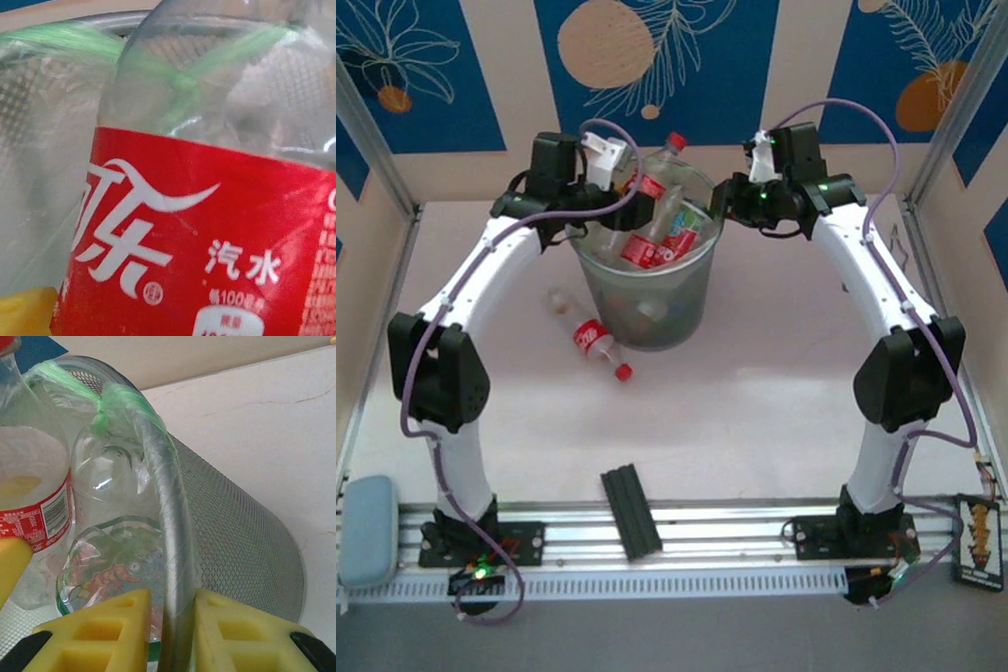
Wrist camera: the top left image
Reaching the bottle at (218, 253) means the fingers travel 0 centimetres to the right, 3 centimetres up and 2 centimetres back.
